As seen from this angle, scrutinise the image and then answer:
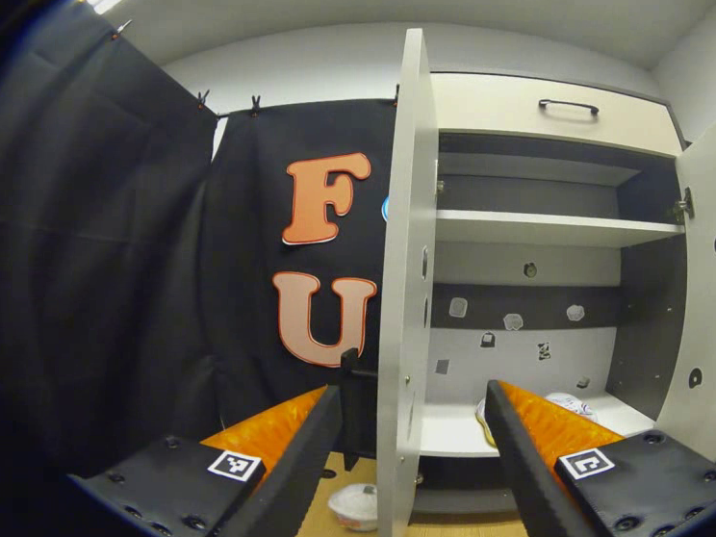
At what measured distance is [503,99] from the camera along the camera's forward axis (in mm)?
428

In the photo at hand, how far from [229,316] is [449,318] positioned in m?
0.678

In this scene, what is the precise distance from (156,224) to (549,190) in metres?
1.089

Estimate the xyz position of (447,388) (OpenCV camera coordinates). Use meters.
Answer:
(0.201, 0.328, 0.659)

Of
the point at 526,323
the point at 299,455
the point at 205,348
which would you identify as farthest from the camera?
the point at 205,348

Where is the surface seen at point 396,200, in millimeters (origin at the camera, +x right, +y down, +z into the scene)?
(23, -48, 187)

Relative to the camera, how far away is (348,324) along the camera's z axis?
885 millimetres

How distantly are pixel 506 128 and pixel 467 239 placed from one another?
0.274 meters

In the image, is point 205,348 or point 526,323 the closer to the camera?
point 526,323

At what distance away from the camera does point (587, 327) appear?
577 mm

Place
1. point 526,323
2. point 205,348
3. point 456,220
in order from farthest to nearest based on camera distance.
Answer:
1. point 205,348
2. point 526,323
3. point 456,220

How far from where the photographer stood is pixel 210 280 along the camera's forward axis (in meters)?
0.907

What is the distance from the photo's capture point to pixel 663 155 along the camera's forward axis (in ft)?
1.050

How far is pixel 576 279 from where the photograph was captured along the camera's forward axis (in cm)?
59.4

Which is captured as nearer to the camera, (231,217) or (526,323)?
(526,323)

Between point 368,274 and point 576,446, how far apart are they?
2.711ft

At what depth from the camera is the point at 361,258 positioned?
899mm

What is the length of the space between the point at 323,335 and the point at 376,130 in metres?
0.796

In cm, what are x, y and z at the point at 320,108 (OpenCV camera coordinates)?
(-17.4, -71.1, 106.6)

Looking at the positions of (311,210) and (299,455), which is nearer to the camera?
(299,455)

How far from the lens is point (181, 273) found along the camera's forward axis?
84.1 centimetres

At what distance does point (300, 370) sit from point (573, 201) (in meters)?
0.974

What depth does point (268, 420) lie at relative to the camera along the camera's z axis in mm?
110
